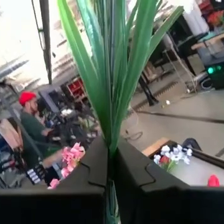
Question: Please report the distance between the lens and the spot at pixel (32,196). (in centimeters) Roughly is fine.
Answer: 3 centimeters.

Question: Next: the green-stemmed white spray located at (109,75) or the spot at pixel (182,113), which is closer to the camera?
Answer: The green-stemmed white spray located at (109,75).

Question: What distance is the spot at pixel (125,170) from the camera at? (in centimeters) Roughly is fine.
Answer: 8 centimeters.

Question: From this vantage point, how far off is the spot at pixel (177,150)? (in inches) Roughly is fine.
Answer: 35 inches.

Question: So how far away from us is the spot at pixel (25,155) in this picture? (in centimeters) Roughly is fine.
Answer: 228 centimeters.

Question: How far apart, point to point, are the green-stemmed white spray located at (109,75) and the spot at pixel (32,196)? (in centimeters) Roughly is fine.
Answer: 7 centimeters.

